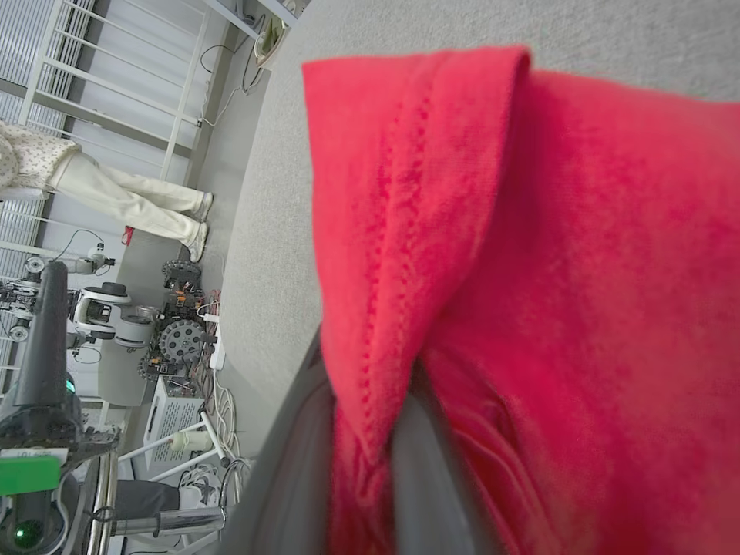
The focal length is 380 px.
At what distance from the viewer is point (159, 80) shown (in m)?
2.713

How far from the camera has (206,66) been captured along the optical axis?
2.829 m

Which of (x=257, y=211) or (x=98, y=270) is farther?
(x=98, y=270)

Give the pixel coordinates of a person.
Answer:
(10, 163)

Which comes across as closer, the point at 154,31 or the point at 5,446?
the point at 5,446

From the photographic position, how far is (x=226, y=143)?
8.921ft

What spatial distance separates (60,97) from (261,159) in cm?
299.7

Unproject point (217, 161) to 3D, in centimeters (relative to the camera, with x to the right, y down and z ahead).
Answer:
(-118.5, -90.6, 287.1)

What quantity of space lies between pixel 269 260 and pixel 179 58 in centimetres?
315.6

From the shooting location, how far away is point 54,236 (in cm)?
245.4

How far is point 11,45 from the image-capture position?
2171mm

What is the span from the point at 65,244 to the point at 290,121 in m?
2.924

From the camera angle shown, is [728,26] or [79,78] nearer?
[728,26]

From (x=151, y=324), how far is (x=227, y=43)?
2.249 metres

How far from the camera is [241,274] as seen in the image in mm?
468

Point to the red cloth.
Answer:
(588,270)

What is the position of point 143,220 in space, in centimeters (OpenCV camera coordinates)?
(-140.7, -35.4, 226.3)

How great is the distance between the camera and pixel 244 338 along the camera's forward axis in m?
0.431

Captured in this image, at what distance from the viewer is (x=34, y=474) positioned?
0.641ft
